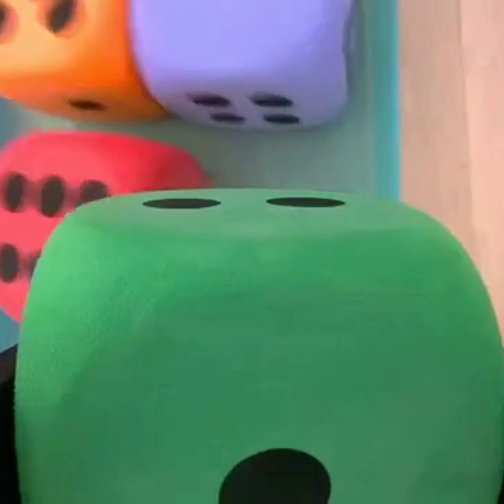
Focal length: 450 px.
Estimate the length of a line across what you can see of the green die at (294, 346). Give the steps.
Actual size ≈ 7.2 cm
Edges: (20, 346), (500, 346)
Size in the image = 500 - 20 = 480 px
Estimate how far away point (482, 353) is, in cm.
6.6
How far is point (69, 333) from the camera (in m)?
0.063
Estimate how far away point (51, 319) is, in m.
0.065
